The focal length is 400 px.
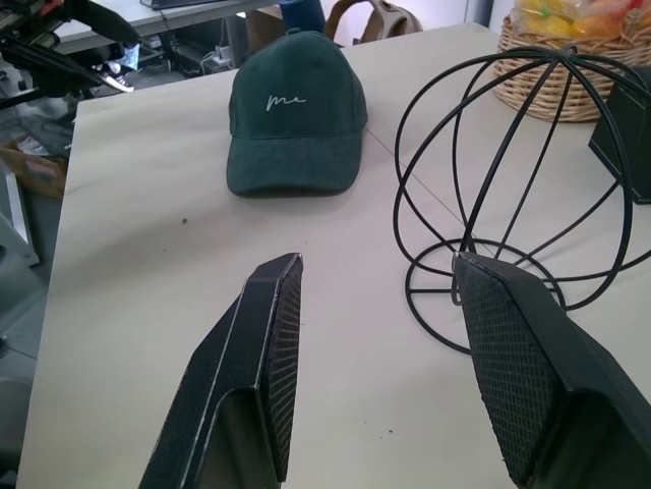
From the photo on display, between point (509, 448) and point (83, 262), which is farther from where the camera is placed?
point (83, 262)

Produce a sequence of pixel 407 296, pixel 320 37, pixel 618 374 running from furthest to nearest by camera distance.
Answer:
pixel 320 37
pixel 407 296
pixel 618 374

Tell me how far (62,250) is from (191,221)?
0.443 feet

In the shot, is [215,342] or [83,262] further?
[83,262]

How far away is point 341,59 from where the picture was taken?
1.598ft

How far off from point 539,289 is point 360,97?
48.2 cm

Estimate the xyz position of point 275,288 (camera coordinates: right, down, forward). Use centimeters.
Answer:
(-0.9, 0.8, 7.6)

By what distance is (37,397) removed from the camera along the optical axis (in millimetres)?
302

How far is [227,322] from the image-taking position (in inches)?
2.80

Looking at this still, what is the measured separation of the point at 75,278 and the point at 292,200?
0.234 metres

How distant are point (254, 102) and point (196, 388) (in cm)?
45.2

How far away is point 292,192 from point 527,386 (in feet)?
1.375

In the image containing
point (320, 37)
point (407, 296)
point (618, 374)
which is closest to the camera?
point (618, 374)

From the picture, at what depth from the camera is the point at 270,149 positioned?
0.456 m

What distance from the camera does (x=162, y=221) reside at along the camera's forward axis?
1.426ft

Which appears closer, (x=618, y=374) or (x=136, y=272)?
(x=618, y=374)

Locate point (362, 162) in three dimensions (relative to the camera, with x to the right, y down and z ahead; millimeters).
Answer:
(53, -104, 508)

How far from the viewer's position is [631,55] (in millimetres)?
481

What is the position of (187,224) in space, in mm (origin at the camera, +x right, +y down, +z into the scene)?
(-143, -22, 431)

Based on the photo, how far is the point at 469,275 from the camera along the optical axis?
94 millimetres

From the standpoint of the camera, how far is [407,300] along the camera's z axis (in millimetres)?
337

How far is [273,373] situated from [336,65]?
47.3 cm

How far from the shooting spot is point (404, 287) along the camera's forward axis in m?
0.352
